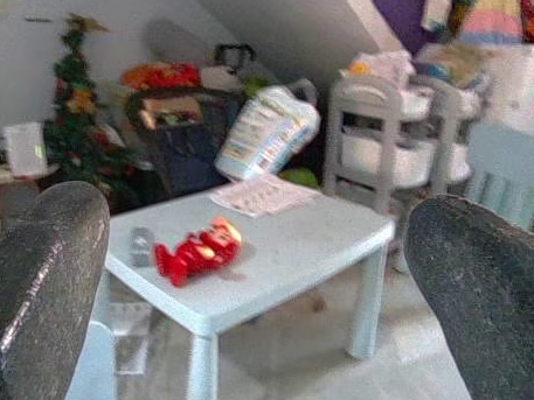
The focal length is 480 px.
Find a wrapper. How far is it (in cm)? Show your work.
Position in the image: (196, 251)
Endpoints: (157, 271), (240, 234)
Apparent size = sqrt((240 - 157)^2 + (271 - 234)^2) = 91 px
Physical size ≈ 18.6 cm
Distance = focal length * physical size / apparent size = 480 * 18.6 / 91 = 98.1 cm
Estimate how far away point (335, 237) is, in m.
1.153
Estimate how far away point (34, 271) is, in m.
0.067
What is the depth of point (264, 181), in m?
1.506
